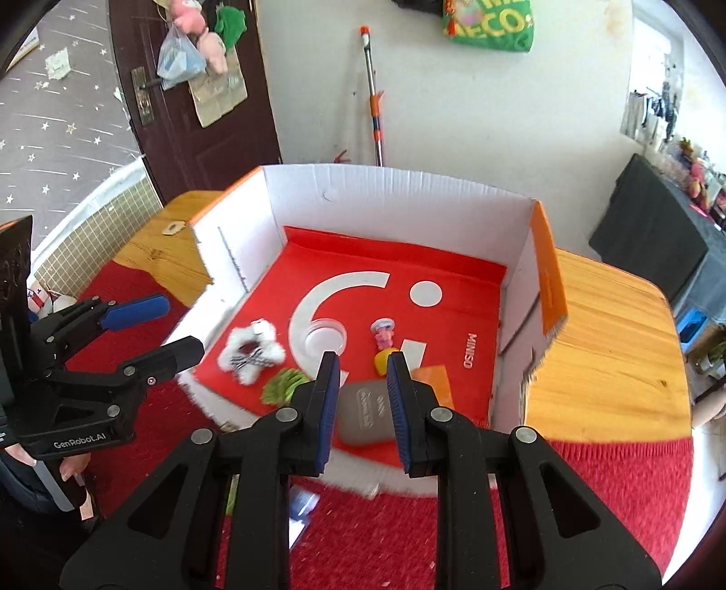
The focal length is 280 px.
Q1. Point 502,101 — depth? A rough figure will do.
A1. approx. 0.70 m

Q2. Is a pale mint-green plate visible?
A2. nope

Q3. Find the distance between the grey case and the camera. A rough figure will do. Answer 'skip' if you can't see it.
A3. approx. 0.18 m

